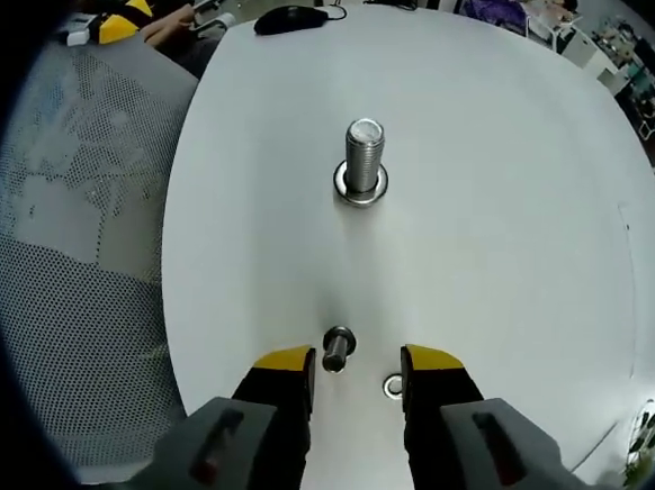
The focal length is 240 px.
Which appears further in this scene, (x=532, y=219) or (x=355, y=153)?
(x=532, y=219)

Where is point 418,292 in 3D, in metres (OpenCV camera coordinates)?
(0.061, 0.033, 0.151)

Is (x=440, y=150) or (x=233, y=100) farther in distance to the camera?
(x=233, y=100)

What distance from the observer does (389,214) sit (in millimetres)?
165

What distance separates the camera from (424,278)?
15.2cm

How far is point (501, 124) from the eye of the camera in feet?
0.58

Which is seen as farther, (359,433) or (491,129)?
(491,129)

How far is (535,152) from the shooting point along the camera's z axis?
0.17 meters

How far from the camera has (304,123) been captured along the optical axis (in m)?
0.19

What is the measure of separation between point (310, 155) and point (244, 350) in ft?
0.52

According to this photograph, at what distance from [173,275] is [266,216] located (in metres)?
0.10

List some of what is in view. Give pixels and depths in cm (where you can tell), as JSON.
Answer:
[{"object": "small bolt", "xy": [338, 346]}, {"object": "white table", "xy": [513, 199], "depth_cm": 15.8}, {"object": "grey mesh chair", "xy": [74, 256]}, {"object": "small washer", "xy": [393, 386], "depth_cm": 13.8}, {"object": "large threaded stud", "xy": [365, 154], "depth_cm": 11.2}]

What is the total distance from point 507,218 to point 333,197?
14.5 cm

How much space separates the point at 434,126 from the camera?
0.591 ft

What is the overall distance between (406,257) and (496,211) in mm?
91

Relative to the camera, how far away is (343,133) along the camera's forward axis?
0.18 metres

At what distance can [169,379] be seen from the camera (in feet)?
0.54

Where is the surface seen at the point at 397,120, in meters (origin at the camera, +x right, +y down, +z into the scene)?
(0.061, -0.111, 0.184)
